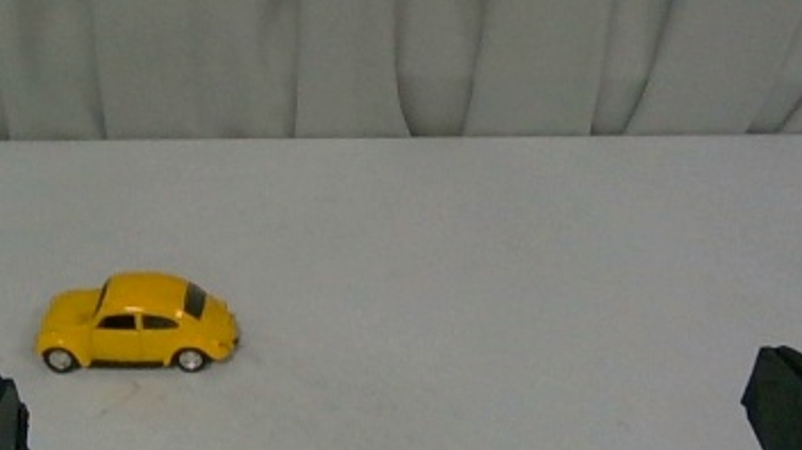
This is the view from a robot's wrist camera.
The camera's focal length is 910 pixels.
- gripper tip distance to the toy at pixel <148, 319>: 360 mm
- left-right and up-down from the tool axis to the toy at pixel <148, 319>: left 71 mm, down 217 mm
